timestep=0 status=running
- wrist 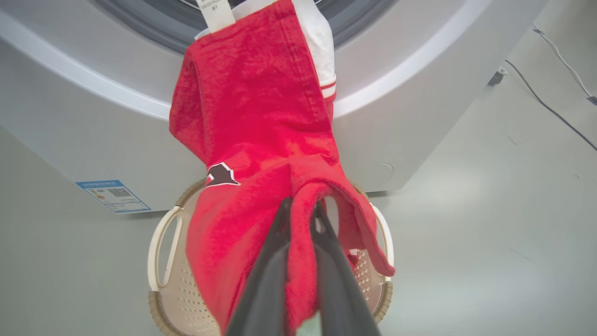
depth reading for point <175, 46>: 218 millimetres.
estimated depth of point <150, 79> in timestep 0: 238 millimetres.
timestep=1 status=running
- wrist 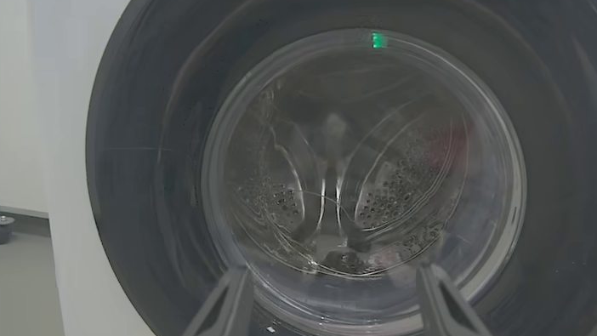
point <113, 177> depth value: 390 millimetres.
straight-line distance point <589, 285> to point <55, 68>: 495 millimetres.
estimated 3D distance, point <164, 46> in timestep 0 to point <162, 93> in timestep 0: 52 millimetres.
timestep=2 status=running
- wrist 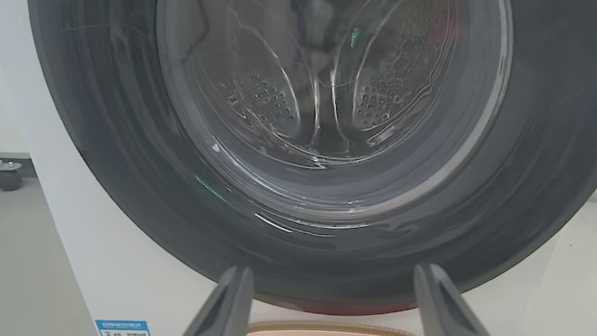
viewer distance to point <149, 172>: 430 millimetres.
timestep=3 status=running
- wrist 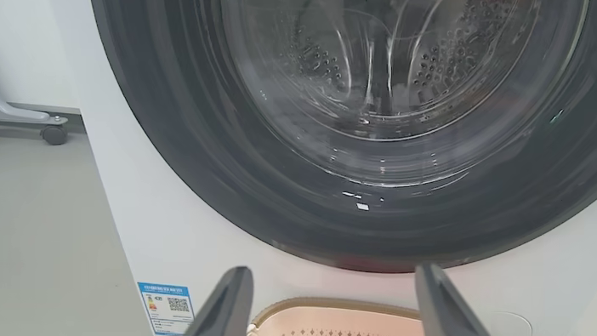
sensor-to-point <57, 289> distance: 578 millimetres.
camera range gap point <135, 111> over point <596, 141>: 73 millimetres.
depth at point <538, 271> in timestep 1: 348 millimetres.
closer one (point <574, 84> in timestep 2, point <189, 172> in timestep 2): Point <574, 84> in timestep 2.
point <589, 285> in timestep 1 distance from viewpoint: 320 millimetres.
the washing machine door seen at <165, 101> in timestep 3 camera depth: 404 millimetres.
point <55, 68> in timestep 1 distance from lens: 388 millimetres.
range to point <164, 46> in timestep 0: 219 millimetres.
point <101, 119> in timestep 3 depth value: 446 millimetres.
